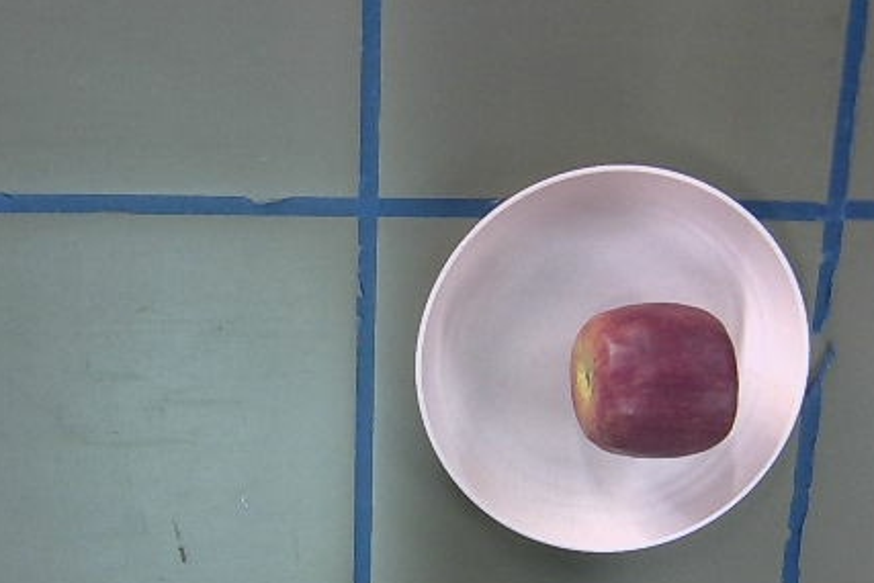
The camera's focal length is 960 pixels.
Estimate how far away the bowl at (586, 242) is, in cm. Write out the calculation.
Actual span ≈ 19.5 cm
Edge pixels: (416, 359), (807, 359)
Span in the image = 807 - 416 = 391 px
Distance = focal length * actual span / span in the image = 960 * 19.5 / 391 = 47.9 cm
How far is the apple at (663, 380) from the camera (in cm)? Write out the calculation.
Actual span ≈ 7.6 cm
Edge pixels: (572, 380), (737, 380)
Span in the image = 737 - 572 = 165 px
Distance = focal length * actual span / span in the image = 960 * 7.6 / 165 = 44.2 cm
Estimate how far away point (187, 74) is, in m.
0.480
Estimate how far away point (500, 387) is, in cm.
50.5
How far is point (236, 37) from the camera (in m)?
0.475
